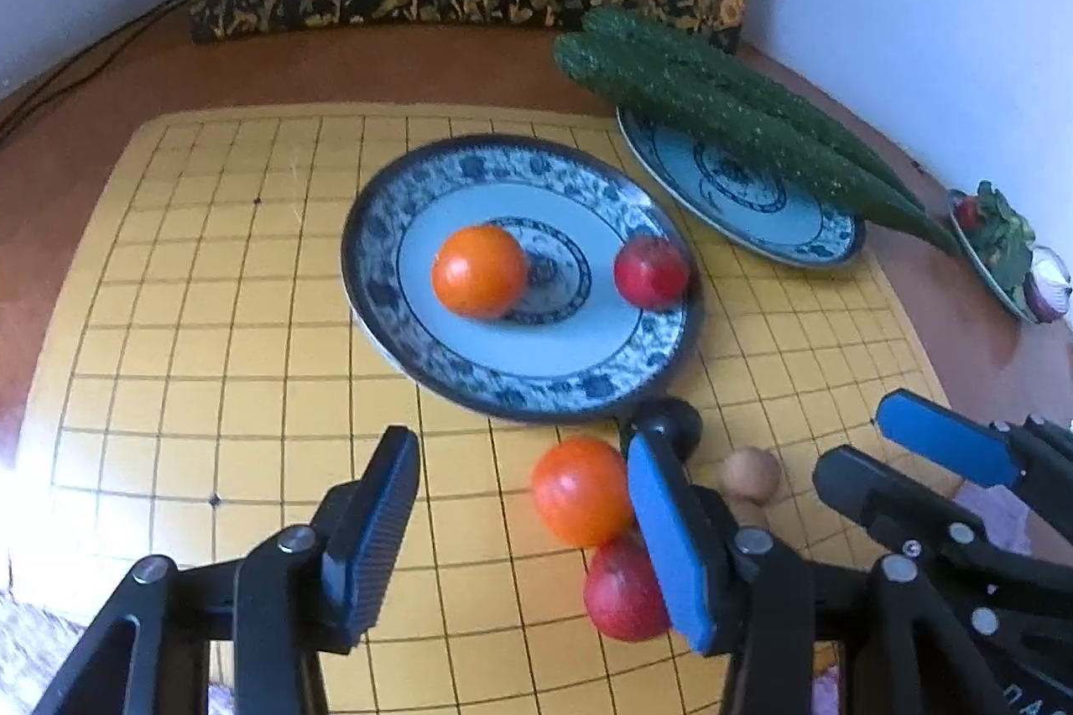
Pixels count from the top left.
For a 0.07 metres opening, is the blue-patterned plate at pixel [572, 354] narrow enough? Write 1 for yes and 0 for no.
0
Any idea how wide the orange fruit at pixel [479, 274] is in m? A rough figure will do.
About 0.03 metres
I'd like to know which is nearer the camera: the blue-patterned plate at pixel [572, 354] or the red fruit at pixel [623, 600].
The red fruit
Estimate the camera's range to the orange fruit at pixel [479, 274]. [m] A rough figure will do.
About 0.17 metres
